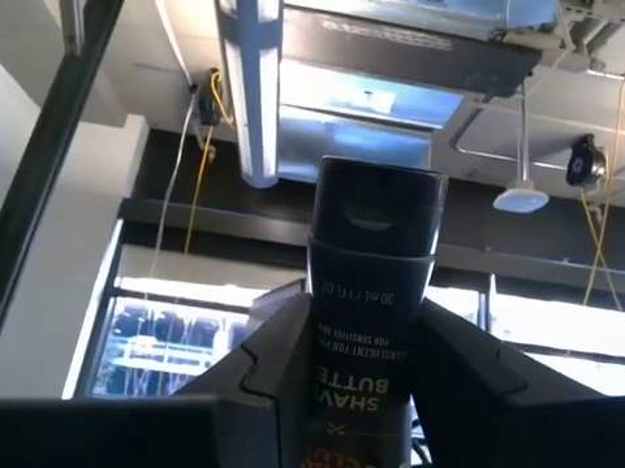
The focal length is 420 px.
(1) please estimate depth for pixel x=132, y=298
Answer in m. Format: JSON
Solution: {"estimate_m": 3.48}
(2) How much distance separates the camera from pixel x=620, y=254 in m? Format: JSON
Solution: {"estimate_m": 3.76}
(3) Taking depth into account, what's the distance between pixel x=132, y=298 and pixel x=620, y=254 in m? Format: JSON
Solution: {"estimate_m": 4.34}
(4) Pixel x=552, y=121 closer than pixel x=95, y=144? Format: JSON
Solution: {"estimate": true}
